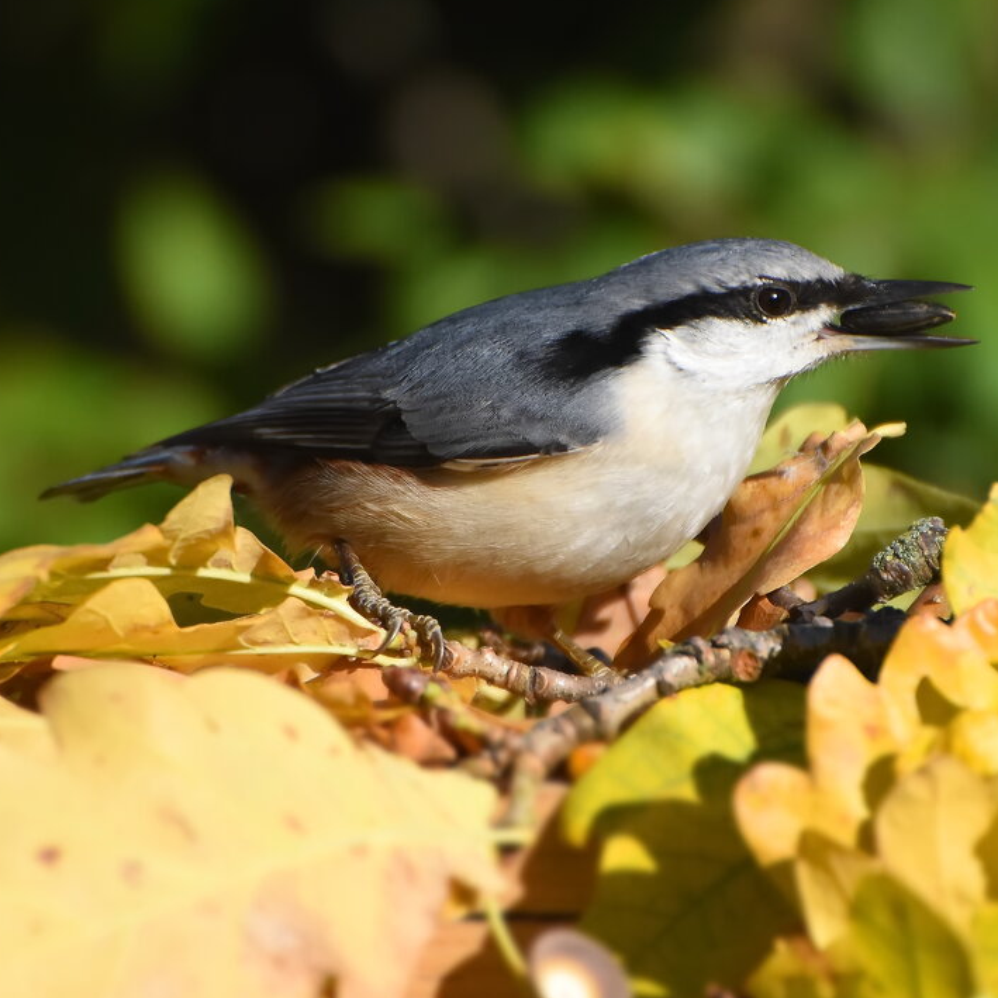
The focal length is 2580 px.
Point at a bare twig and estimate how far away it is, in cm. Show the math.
Pixel: (690, 672)
Edges: (499, 766), (897, 610)
Size in the image = √((897 - 499)² + (766 - 610)²) = 427 px
Actual size ≈ 5.9 cm
Distance from the camera = focal length · actual size / size in the image = 2580 · 5.9 / 427 = 35.6 cm
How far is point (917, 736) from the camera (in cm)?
33.0
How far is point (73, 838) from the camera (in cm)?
31.6
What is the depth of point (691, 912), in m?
0.328
